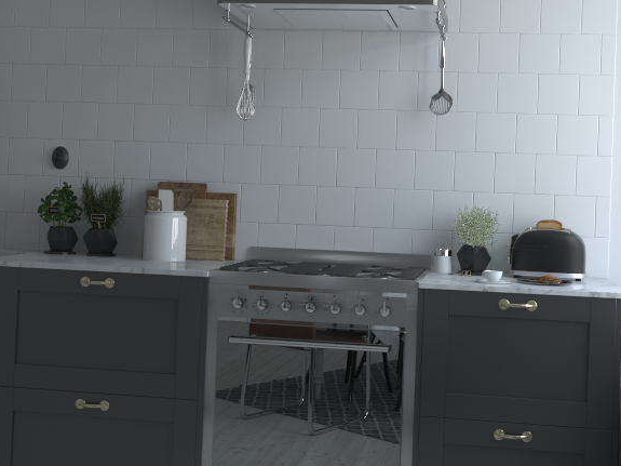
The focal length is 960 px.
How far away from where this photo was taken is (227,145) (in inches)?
164

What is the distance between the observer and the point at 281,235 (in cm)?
415

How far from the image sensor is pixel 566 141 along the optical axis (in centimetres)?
390

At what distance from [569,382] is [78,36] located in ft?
8.47

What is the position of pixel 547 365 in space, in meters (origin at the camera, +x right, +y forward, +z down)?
(0.83, 3.35, 0.47)

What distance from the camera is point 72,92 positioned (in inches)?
170

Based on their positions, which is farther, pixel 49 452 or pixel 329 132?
pixel 329 132

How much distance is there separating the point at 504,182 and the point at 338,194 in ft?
2.31

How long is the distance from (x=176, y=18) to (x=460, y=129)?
134cm

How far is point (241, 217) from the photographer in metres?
4.18

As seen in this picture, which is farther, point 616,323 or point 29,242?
point 29,242

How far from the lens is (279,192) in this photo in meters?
4.14

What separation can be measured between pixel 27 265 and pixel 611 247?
2313 millimetres

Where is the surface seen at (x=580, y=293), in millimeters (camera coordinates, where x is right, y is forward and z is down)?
(940, 3306, 211)

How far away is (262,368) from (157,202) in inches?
34.6

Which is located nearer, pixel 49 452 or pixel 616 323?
pixel 616 323

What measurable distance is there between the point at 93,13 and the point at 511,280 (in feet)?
7.17

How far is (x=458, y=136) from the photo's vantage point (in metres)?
3.98

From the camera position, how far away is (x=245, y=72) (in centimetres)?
402

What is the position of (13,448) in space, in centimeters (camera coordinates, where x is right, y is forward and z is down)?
(-113, 376, 81)

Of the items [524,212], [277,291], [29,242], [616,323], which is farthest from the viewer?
[29,242]

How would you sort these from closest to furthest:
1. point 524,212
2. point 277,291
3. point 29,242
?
1. point 277,291
2. point 524,212
3. point 29,242

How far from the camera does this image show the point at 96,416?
12.1ft
